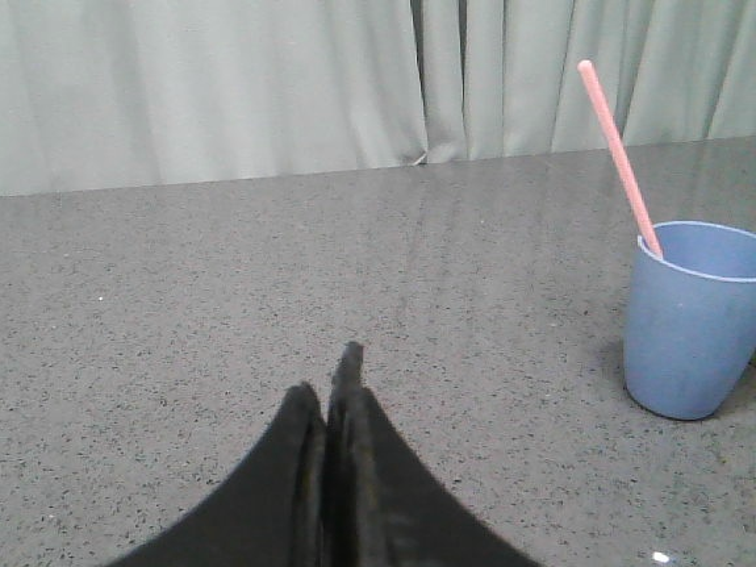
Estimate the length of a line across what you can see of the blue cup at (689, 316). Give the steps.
Physical size ≈ 12.1 cm
Opposite edges: (689, 221), (689, 419)
Size in the image = 419 − 221 = 198 px
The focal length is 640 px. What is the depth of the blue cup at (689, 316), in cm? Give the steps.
Distance = focal length × physical size / size in the image = 640 × 12.1 / 198 = 39.1 cm
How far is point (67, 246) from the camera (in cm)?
64.0
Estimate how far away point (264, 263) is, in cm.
60.2
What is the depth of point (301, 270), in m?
0.588
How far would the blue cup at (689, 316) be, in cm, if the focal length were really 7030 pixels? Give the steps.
Distance = focal length × physical size / size in the image = 7030 × 12.1 / 198 = 429.6 cm
